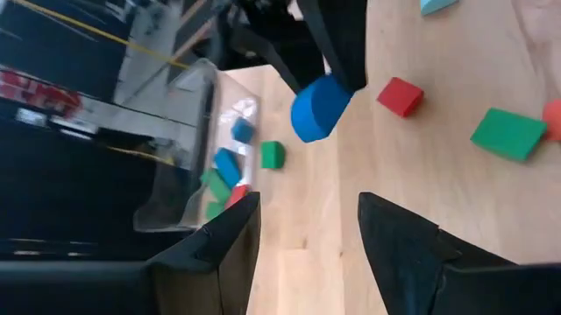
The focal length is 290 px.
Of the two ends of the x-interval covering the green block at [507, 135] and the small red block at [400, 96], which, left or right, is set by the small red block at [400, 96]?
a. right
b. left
b.
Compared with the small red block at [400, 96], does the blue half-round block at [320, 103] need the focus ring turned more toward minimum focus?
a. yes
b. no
a.
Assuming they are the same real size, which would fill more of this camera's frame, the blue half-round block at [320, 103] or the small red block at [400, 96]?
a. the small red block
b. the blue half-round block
b.
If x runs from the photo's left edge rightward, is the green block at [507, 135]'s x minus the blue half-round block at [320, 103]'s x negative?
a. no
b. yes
a.
